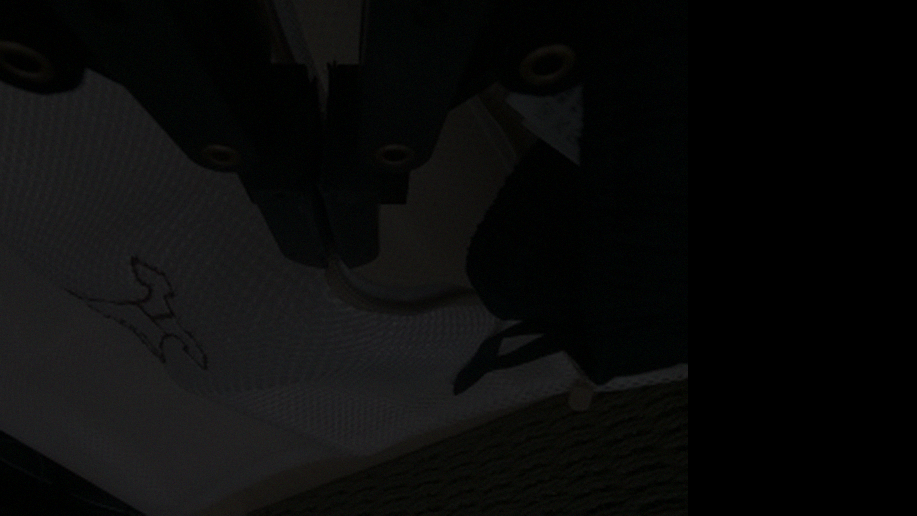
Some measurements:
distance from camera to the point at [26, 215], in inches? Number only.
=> 9.6
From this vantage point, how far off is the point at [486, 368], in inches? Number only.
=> 10.4
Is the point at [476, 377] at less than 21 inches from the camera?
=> yes
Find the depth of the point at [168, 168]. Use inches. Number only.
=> 8.5
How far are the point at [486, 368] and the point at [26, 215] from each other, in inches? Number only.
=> 10.1
